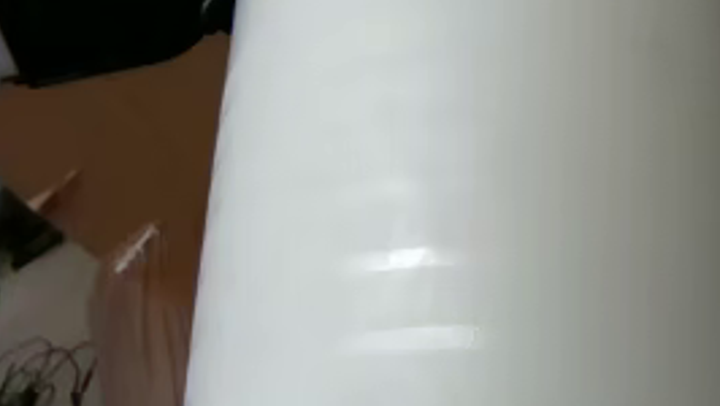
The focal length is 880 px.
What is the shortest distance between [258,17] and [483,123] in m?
0.036

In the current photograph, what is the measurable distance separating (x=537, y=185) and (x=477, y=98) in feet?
0.034

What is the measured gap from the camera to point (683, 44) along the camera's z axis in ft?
0.281

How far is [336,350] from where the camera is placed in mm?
78

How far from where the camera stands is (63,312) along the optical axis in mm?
3510

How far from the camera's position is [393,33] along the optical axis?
8.7 cm

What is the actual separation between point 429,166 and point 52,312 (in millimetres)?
3705

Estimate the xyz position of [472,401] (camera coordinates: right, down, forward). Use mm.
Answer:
(9, 16, 72)

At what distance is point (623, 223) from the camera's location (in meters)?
0.077

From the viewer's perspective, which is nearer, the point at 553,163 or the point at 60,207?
the point at 553,163

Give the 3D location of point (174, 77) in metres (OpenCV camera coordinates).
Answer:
(-0.196, -0.137, 0.990)

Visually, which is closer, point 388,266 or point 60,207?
point 388,266

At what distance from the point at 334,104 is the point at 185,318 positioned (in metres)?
0.811

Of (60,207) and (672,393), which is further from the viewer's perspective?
(60,207)

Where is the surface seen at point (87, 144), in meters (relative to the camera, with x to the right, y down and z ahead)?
(-0.288, -0.063, 0.997)

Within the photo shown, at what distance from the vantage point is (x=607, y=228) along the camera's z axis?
77mm

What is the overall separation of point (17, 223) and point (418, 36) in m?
4.152

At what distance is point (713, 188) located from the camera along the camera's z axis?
8.2 cm

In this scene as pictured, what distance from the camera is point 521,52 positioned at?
0.272 ft

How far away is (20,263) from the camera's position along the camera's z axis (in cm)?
404.6

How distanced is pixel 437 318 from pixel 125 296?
37.45 inches
